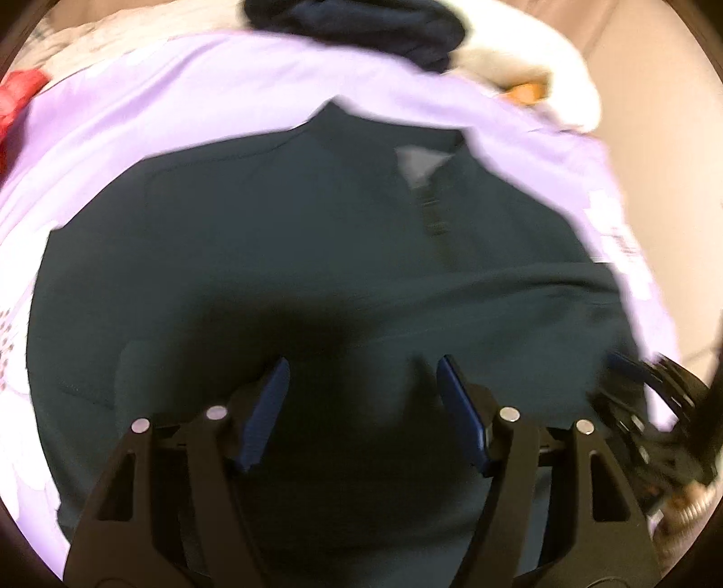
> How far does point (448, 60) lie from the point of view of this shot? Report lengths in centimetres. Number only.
29
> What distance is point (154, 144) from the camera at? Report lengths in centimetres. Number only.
19
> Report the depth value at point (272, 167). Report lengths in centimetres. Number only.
18
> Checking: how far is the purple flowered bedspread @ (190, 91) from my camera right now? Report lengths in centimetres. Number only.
21
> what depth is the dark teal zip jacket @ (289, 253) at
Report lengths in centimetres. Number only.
15
